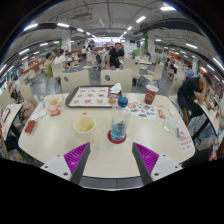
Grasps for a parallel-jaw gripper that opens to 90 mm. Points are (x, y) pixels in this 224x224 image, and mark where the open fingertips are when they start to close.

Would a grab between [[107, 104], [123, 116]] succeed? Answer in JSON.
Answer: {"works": false, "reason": "slips"}

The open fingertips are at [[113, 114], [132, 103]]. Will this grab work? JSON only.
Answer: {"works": true}

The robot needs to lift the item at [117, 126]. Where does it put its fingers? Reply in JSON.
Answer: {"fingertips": [[111, 106], [132, 106]]}

